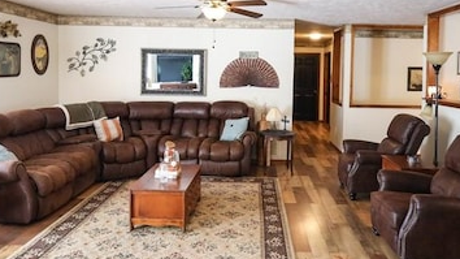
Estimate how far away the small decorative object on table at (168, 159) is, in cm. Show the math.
Edges: (174, 142), (161, 180)
Actual size ~ 40.6 cm
Apparent size = sqrt((174 - 161)**2 + (180 - 142)**2) = 40 px
Focal length ~ 370 px
Distance = focal length * actual size / apparent size = 370 * 40.6 / 40 = 375.6 cm
